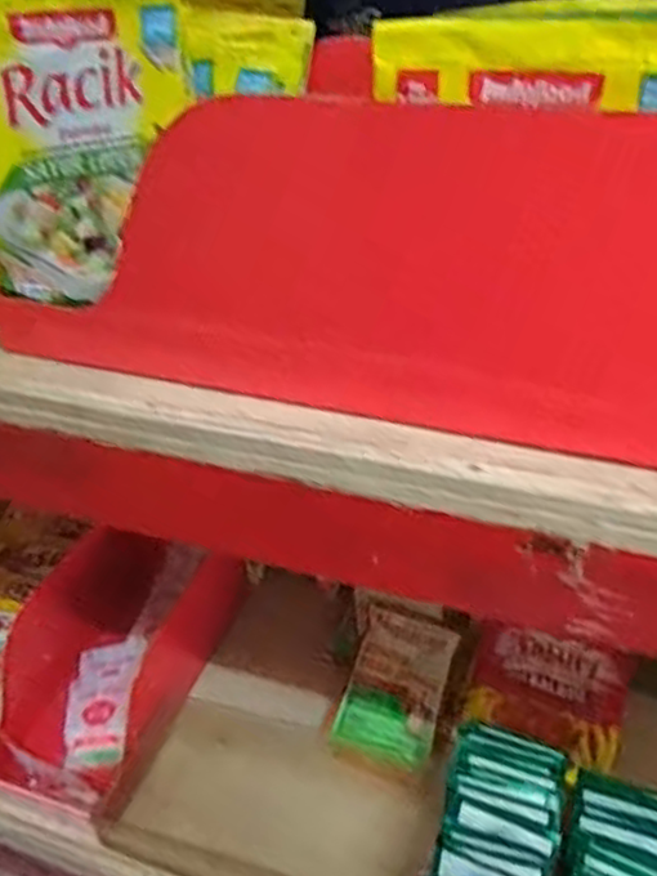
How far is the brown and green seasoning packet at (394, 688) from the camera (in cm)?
68.2
